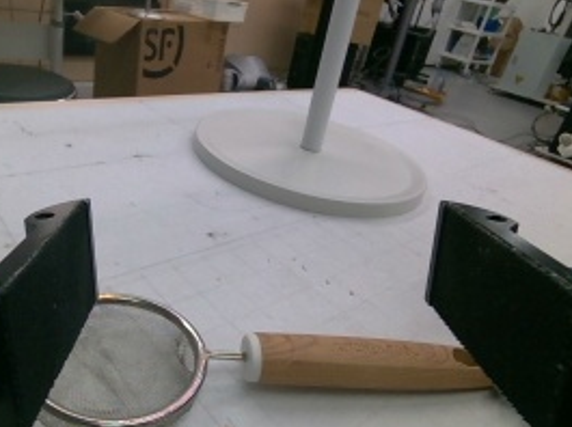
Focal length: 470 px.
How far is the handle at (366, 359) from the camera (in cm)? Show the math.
Real size: about 1.9 cm
Endpoints: (365, 386), (367, 339)
Size in pixels = sqrt((367 - 365)^2 + (386 - 339)^2) = 47 px
Distance from the camera = focal length * real size / size in pixels = 470 * 1.9 / 47 = 19.0 cm
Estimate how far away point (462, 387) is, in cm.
21.1
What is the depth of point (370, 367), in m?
0.193
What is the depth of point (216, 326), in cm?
22.4
